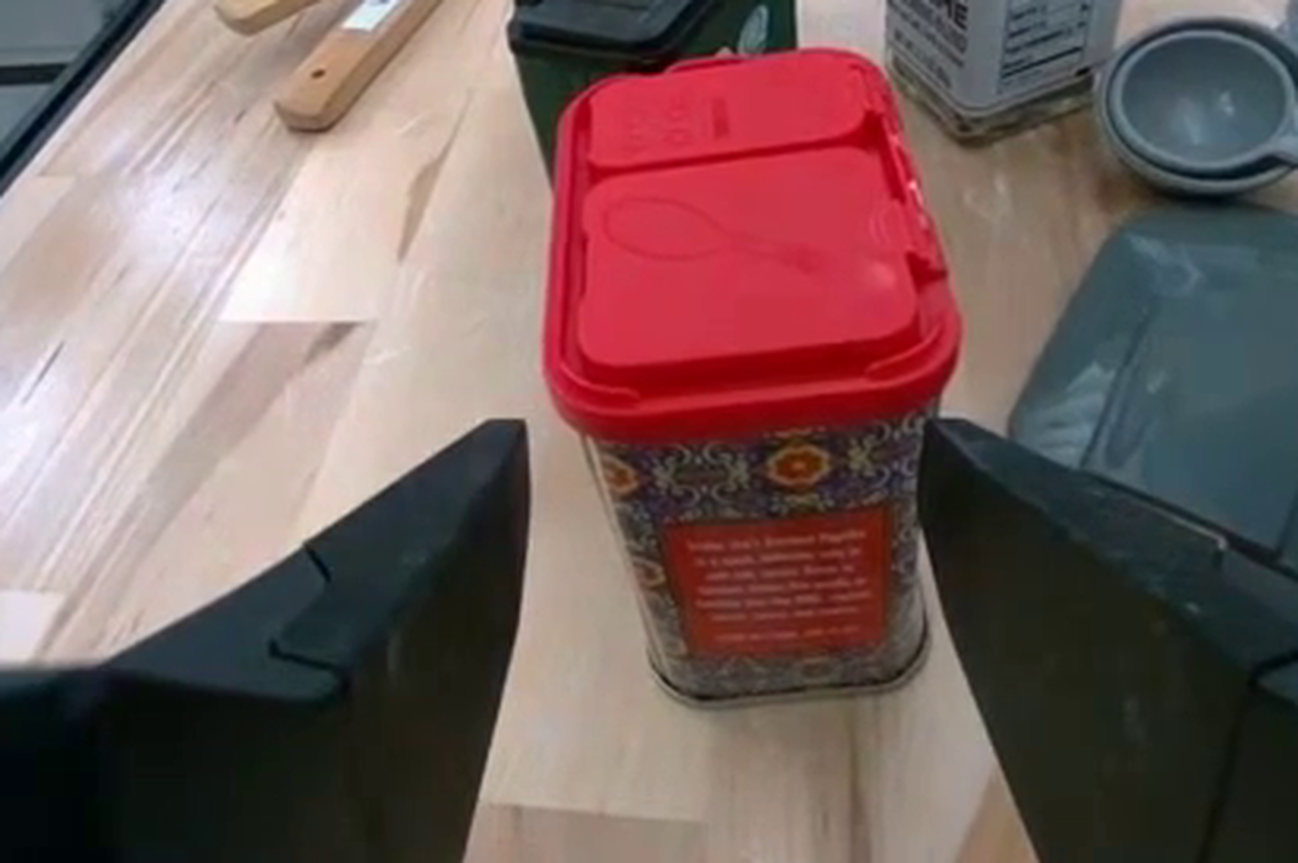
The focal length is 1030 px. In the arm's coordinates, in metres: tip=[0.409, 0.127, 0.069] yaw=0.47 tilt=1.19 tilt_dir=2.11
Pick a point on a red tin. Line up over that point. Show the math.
Red tin: pixel (751, 373)
Spot straight below the gripper: (738, 483)
Gap right in the image ≈ 0.003 m
Gap up in the image ≈ 0.006 m
Image right, in the arm's axes = (cos(yaw), sin(yaw)) = (cos(0.47), sin(0.47)) = (0.892, 0.453)
Image up, in the arm's axes = (-sin(yaw), cos(yaw)) = (-0.453, 0.892)
Move = gap right · image right + gap up · image up = 0.003 · (0.892, 0.453) + 0.006 · (-0.453, 0.892) = (0.000, 0.007) m
Target = tip + move = (0.409, 0.127) + (0.000, 0.007) = (0.409, 0.134) m
Length of the move = √(0.000² + 0.007²) = 0.007 m
Lined up already (within 0.02 m)? 0.007 < 0.02, so yes
